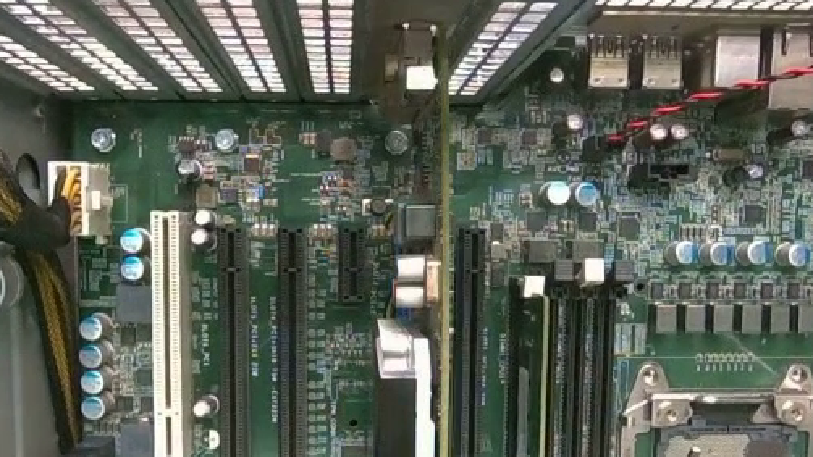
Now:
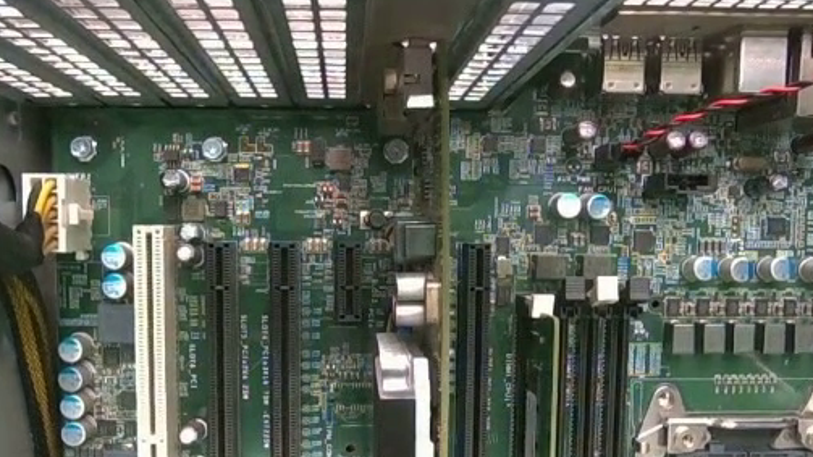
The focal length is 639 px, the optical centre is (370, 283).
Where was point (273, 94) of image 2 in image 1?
[283, 89]
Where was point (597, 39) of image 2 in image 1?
[583, 38]
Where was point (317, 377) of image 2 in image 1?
[322, 354]
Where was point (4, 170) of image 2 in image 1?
[29, 159]
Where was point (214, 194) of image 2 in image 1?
[225, 183]
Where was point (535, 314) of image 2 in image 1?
[527, 294]
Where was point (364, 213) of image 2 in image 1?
[366, 201]
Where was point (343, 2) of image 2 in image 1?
[350, 2]
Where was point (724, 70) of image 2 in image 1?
[703, 66]
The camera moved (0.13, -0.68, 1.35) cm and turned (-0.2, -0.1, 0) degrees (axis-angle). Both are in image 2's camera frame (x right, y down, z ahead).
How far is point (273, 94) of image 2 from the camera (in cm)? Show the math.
Match in image 1: (283, 89)
Lens distortion: small
Corrected for the turn = (283, 89) rotated by (0.2, 0.1, 0) degrees = (284, 87)
Disparity in x = 284 - 273 = 11 px
Pixels from centre = 284 - 370 = -86 px
Depth = (focal length * move right - pixels from centre * move ahead) / disparity = (639 * 0.13 - (-86) * 1.35) / 11 = (83.07 - (-116.1)) / 11 = 199.17 / 11 = 18.1 cm
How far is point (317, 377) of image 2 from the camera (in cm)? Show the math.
Match in image 1: (322, 354)
Lens distortion: small
Corrected for the turn = (322, 354) rotated by (0.2, 0.1, 0) degrees = (323, 352)
Disparity in y = 352 - 377 = -25 px
Pixels from centre = 352 - 283 = 69 px
Depth = (focal length * move down - pixels from centre * move ahead) / disparity = (639 * (-0.68) - 69 * 1.35) / (-25) = (-434.52 - 93.15) / (-25) = -527.67 / (-25) = 21.1 cm
